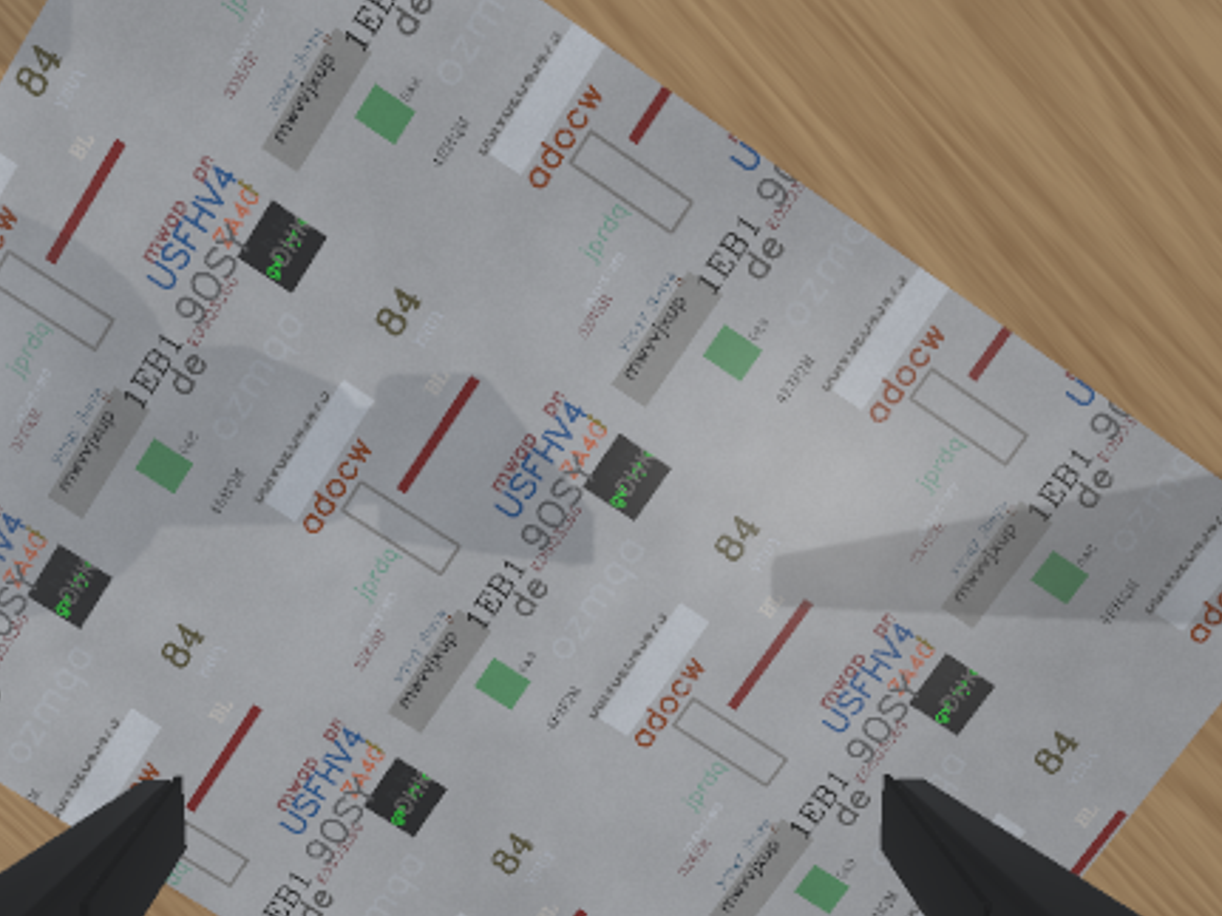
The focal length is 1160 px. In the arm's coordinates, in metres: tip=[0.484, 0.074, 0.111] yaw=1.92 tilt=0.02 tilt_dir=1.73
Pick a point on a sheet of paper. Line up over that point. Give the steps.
Sheet of paper: at (489, 517)
Spot straight below the gripper: (518, 607)
Gap right in the image ~ -0.006 m
Gap up in the image ~ 0.020 m
Image right, in the arm's axes = (cos(yaw), sin(yaw)) = (cos(1.92), sin(1.92)) = (-0.342, 0.940)
Image up, in the arm's axes = (-sin(yaw), cos(yaw)) = (-0.940, -0.342)
Move = gap right * image right + gap up * image up = -0.006 * (-0.342, 0.940) + 0.020 * (-0.940, -0.342) = (-0.017, -0.012) m
Goal = tip + move = (0.484, 0.074) + (-0.017, -0.012) = (0.467, 0.062) m
Length of the move = sqrt((-0.017)**2 + (-0.012)**2) = 0.021 m
Lined up already (within 0.02 m)? 0.021 >= 0.02, so no
